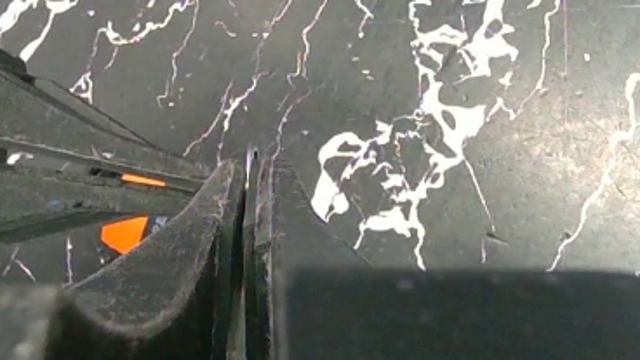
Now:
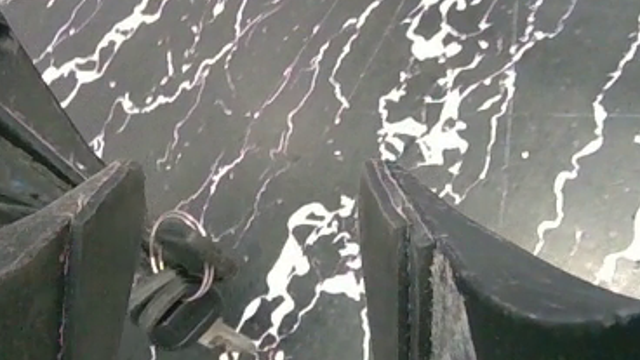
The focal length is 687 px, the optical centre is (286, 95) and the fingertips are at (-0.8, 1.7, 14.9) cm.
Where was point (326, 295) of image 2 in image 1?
[372, 234]
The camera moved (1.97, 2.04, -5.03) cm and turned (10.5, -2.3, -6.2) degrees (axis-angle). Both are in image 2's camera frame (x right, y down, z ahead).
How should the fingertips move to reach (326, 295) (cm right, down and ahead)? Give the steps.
Match in image 1: (372, 234)
Lens distortion: small
Without the rotation = (372, 234) rotated by (-10.5, 2.3, 6.2) degrees = (382, 384)
Shift in y = 384 - 295 = 89 px
Pixels from centre = 384 - 95 = 289 px
Depth = (focal length · move down - pixels from centre · move ahead) / shift = (687 · 2.04 - 289 · (-5.03)) / 89 = (1401.48 - (-1453.67)) / 89 = 2855.15 / 89 = 32.1 cm
Right of the camera = (x - centre x) · depth / focal length = (326 - 286) · 32.1 / 687 = 1.9 cm
Down from the camera = (y - centre y) · depth / focal length = (295 - 95) · 32.1 / 687 = 9.3 cm
From the fingertips = (right, down, depth) - fingertips = (1.9, 9.3, 32.1) - (-0.8, 1.7, 14.9) = (2.7, 7.6, 17.2) cm
If I closed now, would that point be between the fingertips? no
